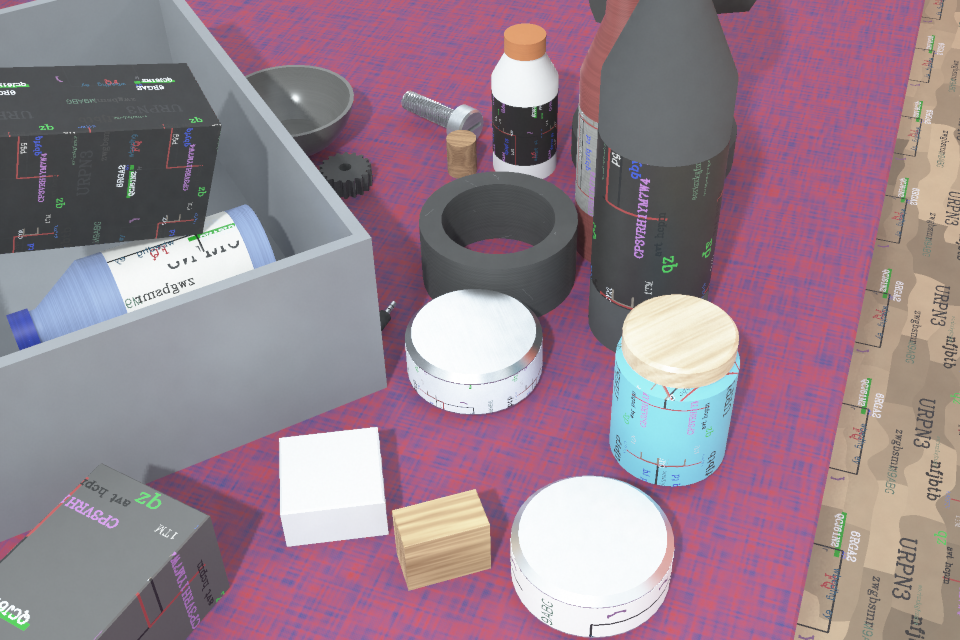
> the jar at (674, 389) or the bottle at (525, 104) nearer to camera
jar
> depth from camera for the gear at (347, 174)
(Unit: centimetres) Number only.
90.1
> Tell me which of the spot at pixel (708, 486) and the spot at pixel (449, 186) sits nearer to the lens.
spot at pixel (708, 486)
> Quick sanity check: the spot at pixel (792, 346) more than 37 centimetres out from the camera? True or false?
true
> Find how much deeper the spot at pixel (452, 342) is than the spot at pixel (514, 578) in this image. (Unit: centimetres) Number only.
10.1
